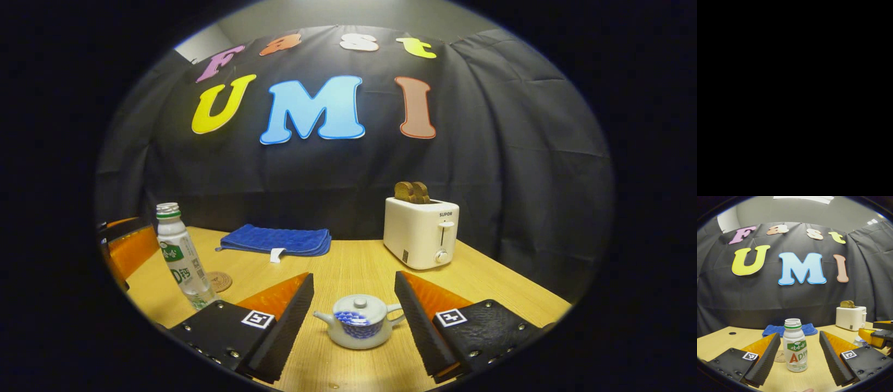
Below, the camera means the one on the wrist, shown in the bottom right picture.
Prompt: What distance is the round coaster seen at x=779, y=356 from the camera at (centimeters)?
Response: 26.7 centimeters.

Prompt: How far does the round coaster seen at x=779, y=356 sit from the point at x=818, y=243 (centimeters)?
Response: Roughly 106.3 centimeters in a straight line.

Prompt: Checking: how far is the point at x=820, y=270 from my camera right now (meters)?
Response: Roughly 0.685 meters from the viewpoint.

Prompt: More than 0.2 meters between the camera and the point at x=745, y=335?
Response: yes

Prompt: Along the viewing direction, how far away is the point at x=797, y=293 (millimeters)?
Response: 647 millimeters.

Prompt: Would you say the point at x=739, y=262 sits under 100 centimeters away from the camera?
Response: yes

